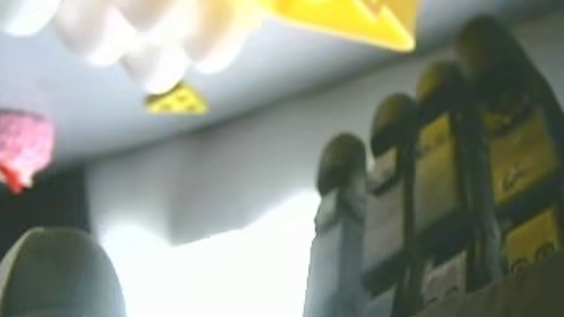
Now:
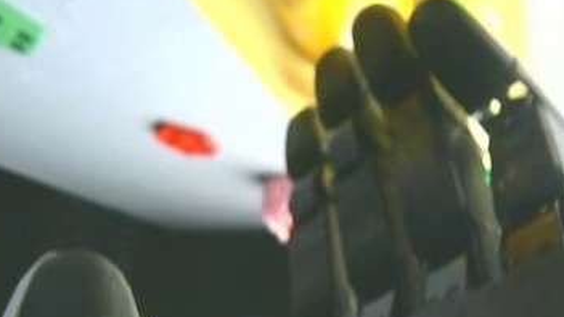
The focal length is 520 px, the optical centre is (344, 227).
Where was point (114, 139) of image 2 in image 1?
out of view
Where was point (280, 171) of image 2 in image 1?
out of view
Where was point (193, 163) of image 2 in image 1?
out of view
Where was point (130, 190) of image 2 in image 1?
out of view
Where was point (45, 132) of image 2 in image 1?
out of view
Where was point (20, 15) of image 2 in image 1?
out of view
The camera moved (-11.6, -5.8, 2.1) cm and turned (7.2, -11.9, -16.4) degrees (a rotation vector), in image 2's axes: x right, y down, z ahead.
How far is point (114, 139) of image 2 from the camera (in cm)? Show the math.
Match in image 1: out of view, so can't triangulate
Depth by eye ~ 42.7 cm
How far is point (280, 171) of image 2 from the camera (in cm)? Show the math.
Match in image 1: out of view, so can't triangulate
Depth by eye ~ 43.6 cm
